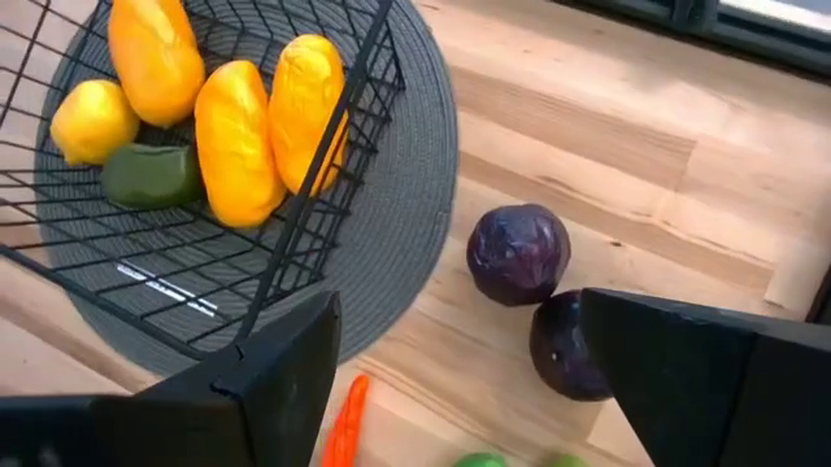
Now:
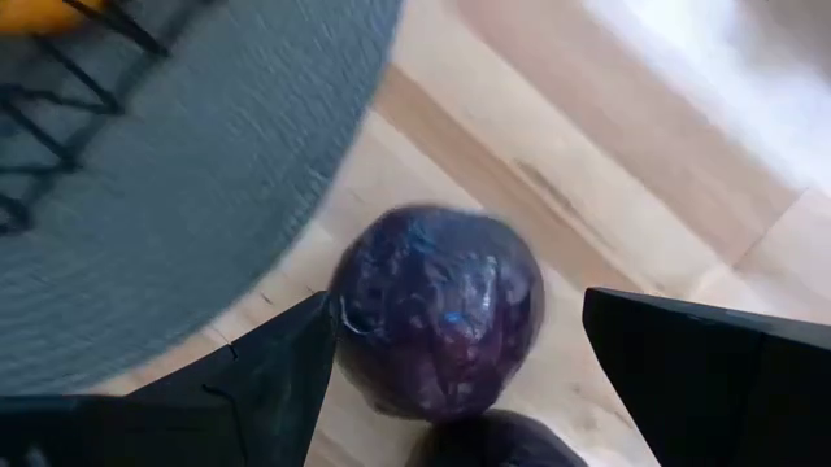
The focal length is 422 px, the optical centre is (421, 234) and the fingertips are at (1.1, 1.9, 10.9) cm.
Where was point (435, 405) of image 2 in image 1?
[527, 282]
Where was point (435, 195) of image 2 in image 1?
[500, 203]
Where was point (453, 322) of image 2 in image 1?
[523, 244]
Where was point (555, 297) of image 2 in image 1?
[578, 234]
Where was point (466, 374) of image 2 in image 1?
[533, 263]
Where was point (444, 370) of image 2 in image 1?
[527, 265]
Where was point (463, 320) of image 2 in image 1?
[526, 242]
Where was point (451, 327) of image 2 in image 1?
[523, 247]
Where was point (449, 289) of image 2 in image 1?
[518, 233]
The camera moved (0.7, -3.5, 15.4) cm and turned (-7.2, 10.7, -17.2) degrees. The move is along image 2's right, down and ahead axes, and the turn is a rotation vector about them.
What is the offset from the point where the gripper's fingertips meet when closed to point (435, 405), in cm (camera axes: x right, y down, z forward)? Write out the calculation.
In image 1: (527, 282)
Lens distortion: small
With the camera's turn undone = (527, 282) rotated by (7.2, -10.7, 17.2) degrees = (436, 245)
Parallax in y = 245 − 405 = -160 px
Pixels from centre = 245 − 234 = 11 px
Depth = (focal length × move down − pixels from centre × move ahead) / parallax = (422 × (-3.5) − 11 × 15.4) / (-160) = (-1477 − 169.4) / (-160) = -1646.4 / (-160) = 10.3 cm
Right of the camera = (x − centre x) × depth / focal length = (435 − 421) × 10.3 / 422 = 0.3 cm
Down from the camera = (y − centre y) × depth / focal length = (405 − 234) × 10.3 / 422 = 4.2 cm
Offset = (right, down, depth) − fingertips = (0.3, 4.2, 10.3) − (1.1, 1.9, 10.9) = (-0.8, 2.3, -0.6) cm
Between the fingers? no
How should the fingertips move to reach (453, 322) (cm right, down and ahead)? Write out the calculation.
In image 1: (523, 244)
Lens distortion: small
With the camera's turn undone = (523, 244) rotated by (7.2, -10.7, 17.2) degrees = (444, 209)
Parallax in y = 209 − 322 = -113 px
Pixels from centre = 209 − 234 = -25 px
Depth = (focal length × move down − pixels from centre × move ahead) / parallax = (422 × (-3.5) − (-25) × 15.4) / (-113) = (-1477 − (-385)) / (-113) = -1092 / (-113) = 9.7 cm
Right of the camera = (x − centre x) × depth / focal length = (453 − 421) × 9.7 / 422 = 0.7 cm
Down from the camera = (y − centre y) × depth / focal length = (322 − 234) × 9.7 / 422 = 2.0 cm
Offset = (right, down, depth) − fingertips = (0.7, 2.0, 9.7) − (1.1, 1.9, 10.9) = (-0.4, 0.1, -1.2) cm
Between the fingers? yes
